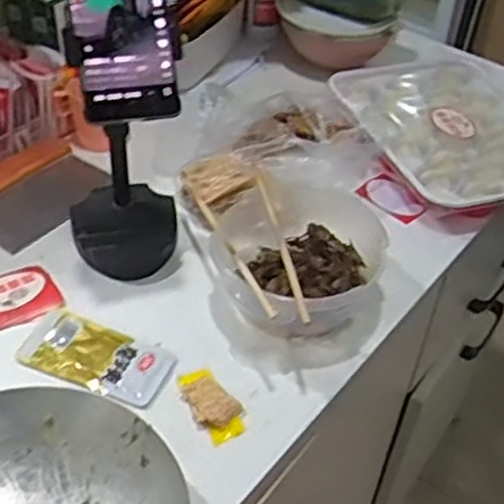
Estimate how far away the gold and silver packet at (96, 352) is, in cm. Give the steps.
Endpoints: (31, 332), (162, 384)
True size ~ 12.0 cm
Size in the image = sqrt((162 - 31)**2 + (384 - 332)**2) = 141 px
Focal length ~ 730 px
Distance from the camera = focal length * true size / size in the image = 730 * 12.0 / 141 = 62.1 cm
